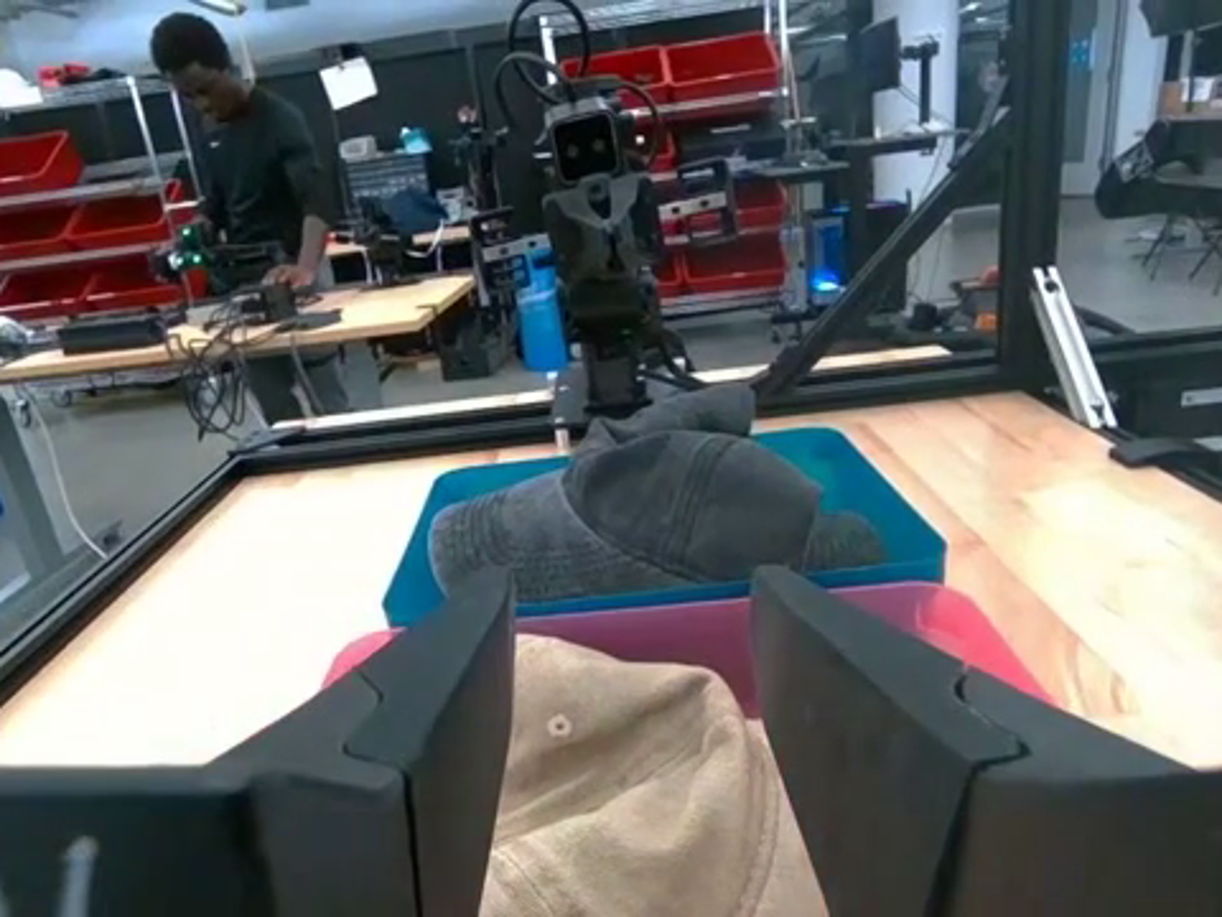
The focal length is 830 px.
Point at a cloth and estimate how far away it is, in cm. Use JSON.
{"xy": [675, 508], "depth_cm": 38.6}
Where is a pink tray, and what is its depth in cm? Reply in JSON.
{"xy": [693, 635], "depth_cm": 35.1}
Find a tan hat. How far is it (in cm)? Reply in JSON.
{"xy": [647, 829], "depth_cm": 23.8}
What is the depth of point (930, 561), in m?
0.357
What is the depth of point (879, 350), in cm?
87.1
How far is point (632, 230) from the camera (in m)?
0.556
